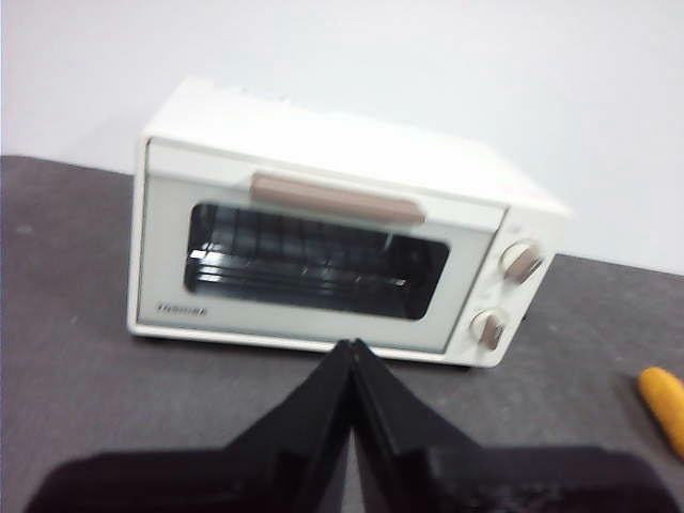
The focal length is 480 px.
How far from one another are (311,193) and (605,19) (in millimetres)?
636

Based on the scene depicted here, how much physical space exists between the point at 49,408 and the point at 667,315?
0.845 metres

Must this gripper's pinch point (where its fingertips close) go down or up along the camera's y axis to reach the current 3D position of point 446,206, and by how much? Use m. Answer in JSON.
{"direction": "up", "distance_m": 0.071}

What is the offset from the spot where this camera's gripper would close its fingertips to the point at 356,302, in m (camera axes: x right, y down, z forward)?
(0.005, 0.013, 0.322)

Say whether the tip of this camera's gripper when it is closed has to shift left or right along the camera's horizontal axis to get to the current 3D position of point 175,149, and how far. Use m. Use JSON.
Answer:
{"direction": "left", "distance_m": 0.125}

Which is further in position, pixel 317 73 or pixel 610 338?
pixel 317 73

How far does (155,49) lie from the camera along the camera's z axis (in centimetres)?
68.2

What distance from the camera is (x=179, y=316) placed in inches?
16.56

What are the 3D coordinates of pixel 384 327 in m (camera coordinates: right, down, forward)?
(0.033, 0.068, 0.465)

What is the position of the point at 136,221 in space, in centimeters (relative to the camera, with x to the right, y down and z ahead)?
(-16.3, -2.7, 37.2)

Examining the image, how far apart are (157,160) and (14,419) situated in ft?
0.704

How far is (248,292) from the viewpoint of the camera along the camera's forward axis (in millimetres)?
421

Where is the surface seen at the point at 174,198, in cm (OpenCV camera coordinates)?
(-13.2, -4.5, 36.8)

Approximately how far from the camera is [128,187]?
0.719 m

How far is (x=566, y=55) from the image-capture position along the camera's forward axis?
0.751 meters

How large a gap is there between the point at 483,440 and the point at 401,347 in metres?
0.111

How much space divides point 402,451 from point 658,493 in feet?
0.116

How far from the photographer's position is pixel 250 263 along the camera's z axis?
0.410 metres

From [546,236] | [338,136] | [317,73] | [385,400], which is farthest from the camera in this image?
[317,73]

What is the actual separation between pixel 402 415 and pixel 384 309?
0.367 m

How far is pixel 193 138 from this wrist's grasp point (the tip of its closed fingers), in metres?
0.278

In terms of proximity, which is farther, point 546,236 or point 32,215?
point 32,215

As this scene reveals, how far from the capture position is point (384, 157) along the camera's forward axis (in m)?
0.431

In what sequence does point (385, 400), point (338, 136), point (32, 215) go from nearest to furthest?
point (385, 400) → point (338, 136) → point (32, 215)

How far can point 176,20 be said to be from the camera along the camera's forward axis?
2.192 feet

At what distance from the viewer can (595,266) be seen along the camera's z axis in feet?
2.942
